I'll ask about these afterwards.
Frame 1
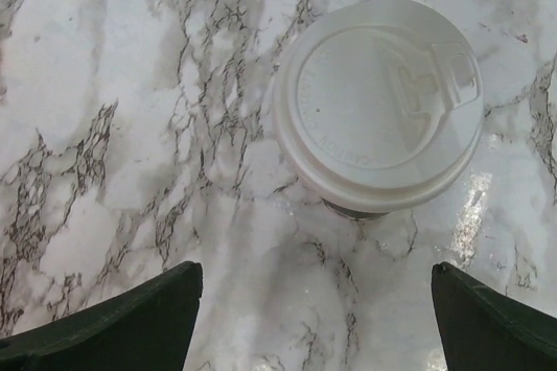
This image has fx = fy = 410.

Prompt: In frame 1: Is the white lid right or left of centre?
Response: right

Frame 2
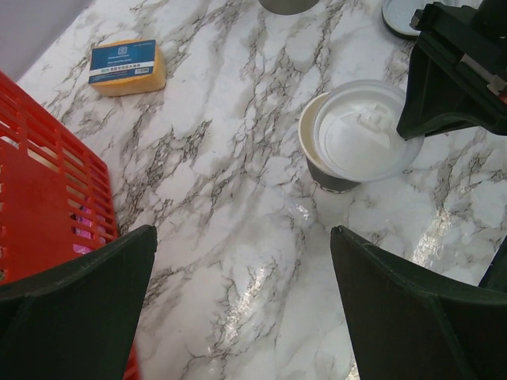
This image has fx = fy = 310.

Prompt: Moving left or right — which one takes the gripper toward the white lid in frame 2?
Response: right

